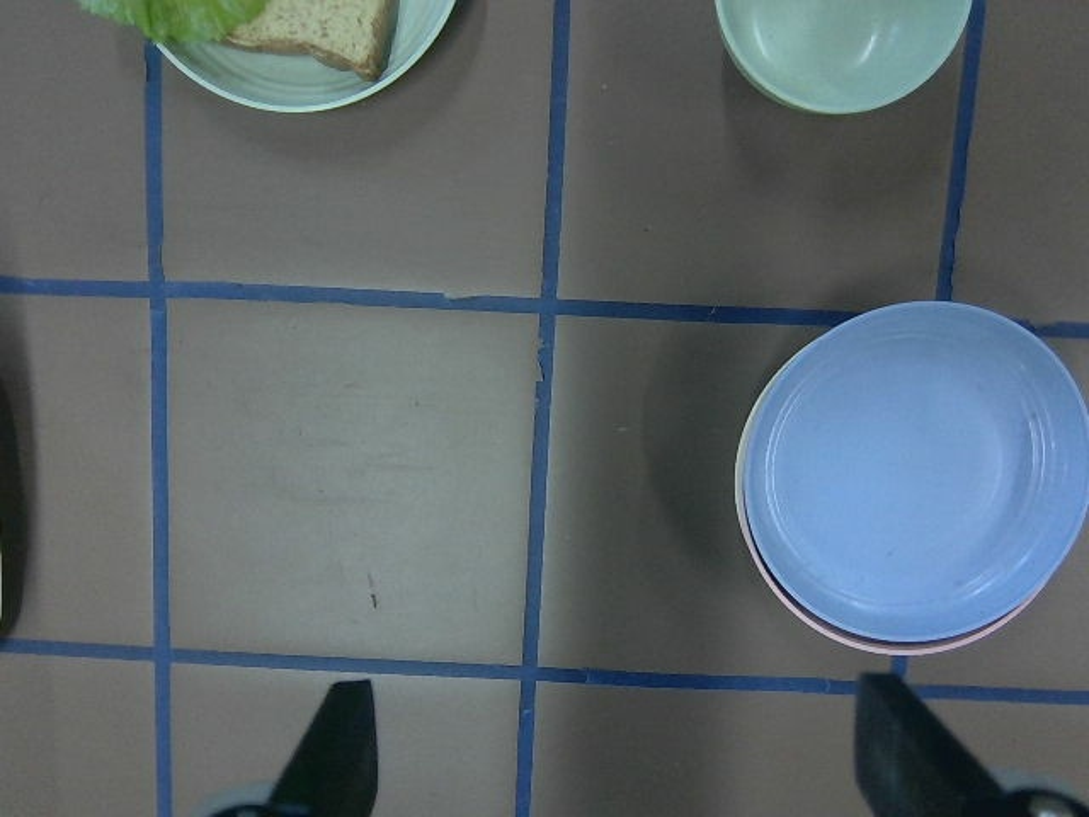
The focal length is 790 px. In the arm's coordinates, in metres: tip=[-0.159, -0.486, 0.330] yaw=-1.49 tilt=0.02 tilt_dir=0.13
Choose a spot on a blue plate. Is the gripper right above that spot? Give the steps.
Blue plate: pixel (916, 472)
Going straight down, the gripper lands at: (573, 454)
Gap right in the image ≈ 0.214 m
Gap up in the image ≈ -0.014 m
Image right, in the arm's axes = (cos(yaw), sin(yaw)) = (cos(-1.49), sin(-1.49)) = (0.081, -0.997)
Image up, in the arm's axes = (-sin(yaw), cos(yaw)) = (0.997, 0.081)
Move = gap right * image right + gap up * image up = 0.214 * (0.081, -0.997) + (-0.014) * (0.997, 0.081) = (0.003, -0.214) m
New position = tip + move = (-0.159, -0.486) + (0.003, -0.214) = (-0.156, -0.700) m
Length of the move = sqrt(0.003^2 + (-0.214)^2) = 0.214 m
Lined up (within 0.02 m)? 0.214 >= 0.02, so no
